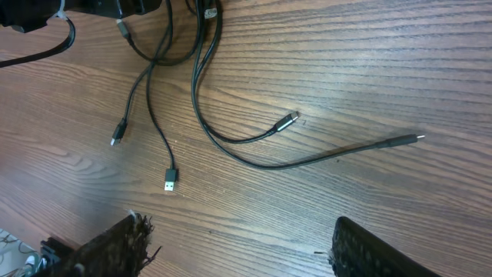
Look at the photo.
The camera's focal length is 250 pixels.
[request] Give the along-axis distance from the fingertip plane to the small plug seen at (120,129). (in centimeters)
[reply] 28.6 centimetres
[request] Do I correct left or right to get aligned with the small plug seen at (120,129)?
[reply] left
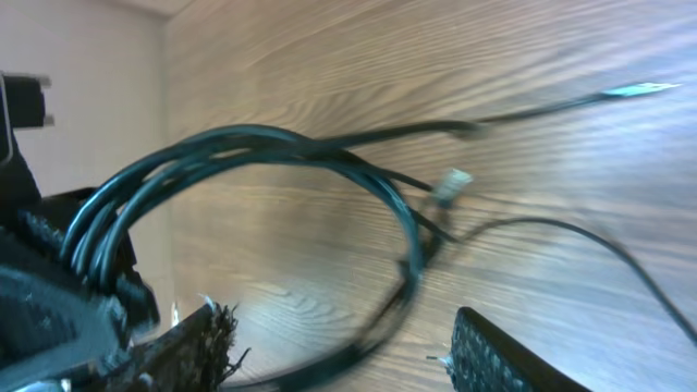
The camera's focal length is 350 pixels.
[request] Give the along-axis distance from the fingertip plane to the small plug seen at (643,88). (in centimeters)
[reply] 18.8 centimetres
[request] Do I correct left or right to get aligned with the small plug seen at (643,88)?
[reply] right
